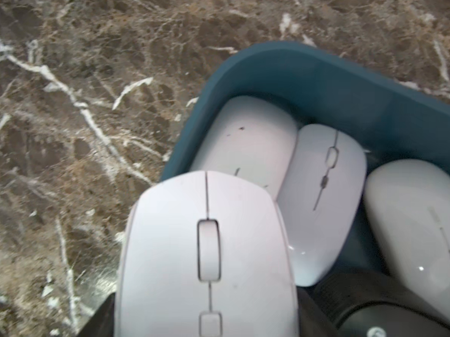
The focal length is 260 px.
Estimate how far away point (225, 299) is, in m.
0.075
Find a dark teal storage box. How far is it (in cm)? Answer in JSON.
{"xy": [375, 119], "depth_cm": 17.2}
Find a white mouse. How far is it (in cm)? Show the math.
Location: (206, 310)
Opposite edges: (118, 279), (292, 279)
Apparent span = 292 − 118 = 174 px
Actual span ≈ 5.2 cm
Depth = focal length × actual span ÷ apparent span = 260 × 5.2 ÷ 174 = 7.8 cm
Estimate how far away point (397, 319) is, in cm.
15.1
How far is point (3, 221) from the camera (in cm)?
21.8
